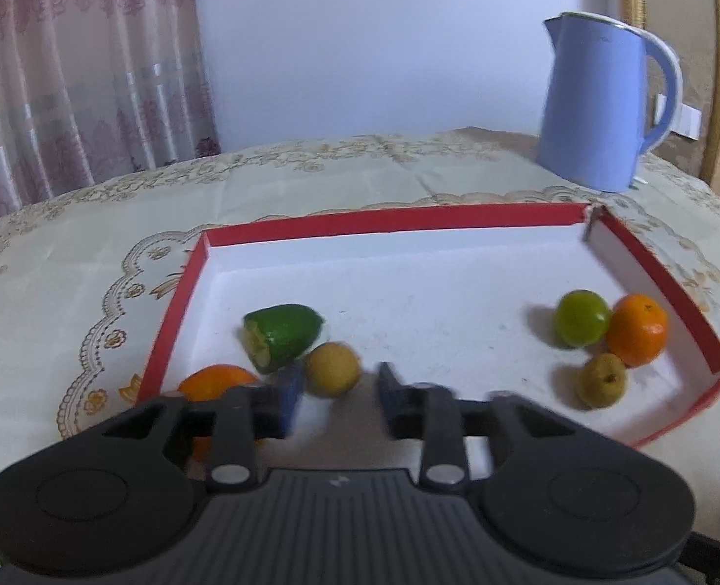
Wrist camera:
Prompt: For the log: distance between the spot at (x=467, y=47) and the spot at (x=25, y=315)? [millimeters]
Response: 1075 mm.

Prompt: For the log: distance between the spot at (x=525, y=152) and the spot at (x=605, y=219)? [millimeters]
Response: 269 mm.

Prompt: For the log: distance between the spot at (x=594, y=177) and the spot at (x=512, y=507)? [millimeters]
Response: 466 mm.

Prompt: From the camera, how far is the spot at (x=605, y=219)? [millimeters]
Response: 250 mm.

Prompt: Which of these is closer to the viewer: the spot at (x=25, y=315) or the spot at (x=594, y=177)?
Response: The spot at (x=25, y=315).

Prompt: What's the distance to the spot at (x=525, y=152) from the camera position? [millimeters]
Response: 472 mm.

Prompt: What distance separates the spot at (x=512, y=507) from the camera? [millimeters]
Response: 50 mm.

